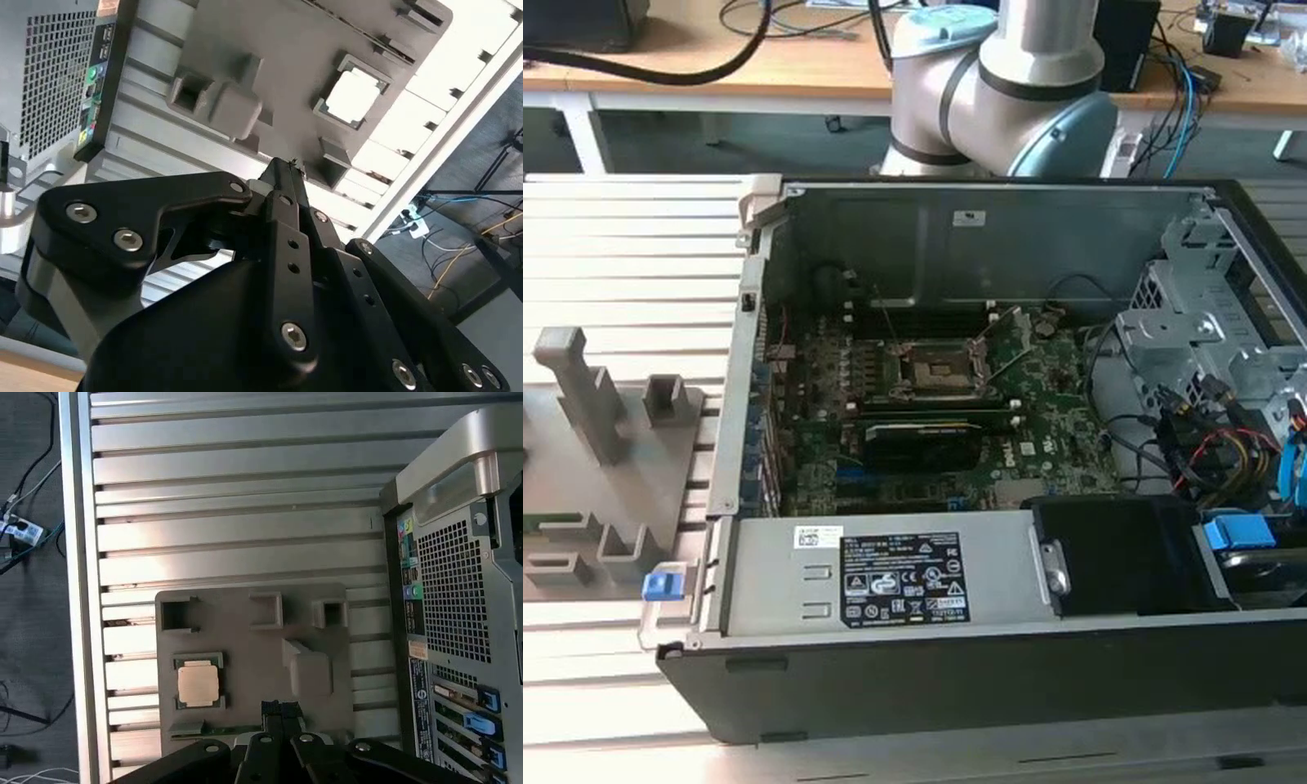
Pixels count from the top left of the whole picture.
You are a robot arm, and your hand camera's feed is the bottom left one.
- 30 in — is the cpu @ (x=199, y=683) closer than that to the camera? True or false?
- true
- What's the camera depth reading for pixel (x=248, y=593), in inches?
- approx. 14.4 in
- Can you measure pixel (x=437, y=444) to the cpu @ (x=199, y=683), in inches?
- approx. 12.3 in
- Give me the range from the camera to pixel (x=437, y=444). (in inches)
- approx. 9.9 in
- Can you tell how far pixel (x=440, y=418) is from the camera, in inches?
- approx. 15.3 in
